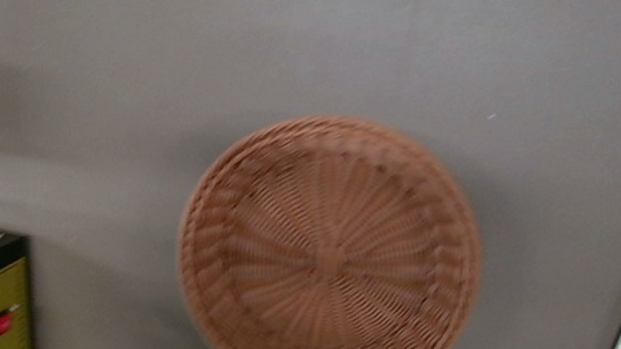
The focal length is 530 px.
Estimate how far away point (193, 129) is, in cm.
54.4
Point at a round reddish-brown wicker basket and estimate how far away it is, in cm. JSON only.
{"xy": [330, 257], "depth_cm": 55.8}
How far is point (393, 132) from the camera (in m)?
0.47
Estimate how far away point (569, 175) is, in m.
0.51
